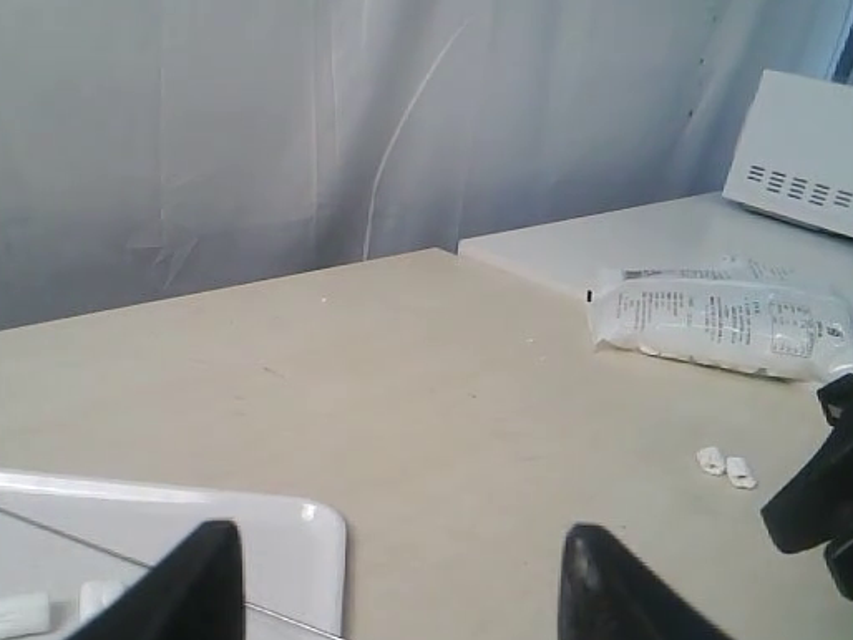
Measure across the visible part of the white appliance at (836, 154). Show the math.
Physical size ~ 24.0 cm
Edge pixels: (821, 227), (852, 86)
Apparent size = sqrt((852 - 821)**2 + (227 - 86)**2) = 144 px
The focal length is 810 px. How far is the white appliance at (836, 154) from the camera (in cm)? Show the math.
Depth = focal length * physical size / apparent size = 810 * 24.0 / 144 = 135.0 cm
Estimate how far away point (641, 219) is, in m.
1.397
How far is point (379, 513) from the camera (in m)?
0.545
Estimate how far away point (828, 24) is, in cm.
202.8
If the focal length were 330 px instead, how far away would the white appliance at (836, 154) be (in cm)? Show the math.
Depth = focal length * physical size / apparent size = 330 * 24.0 / 144 = 55.0 cm
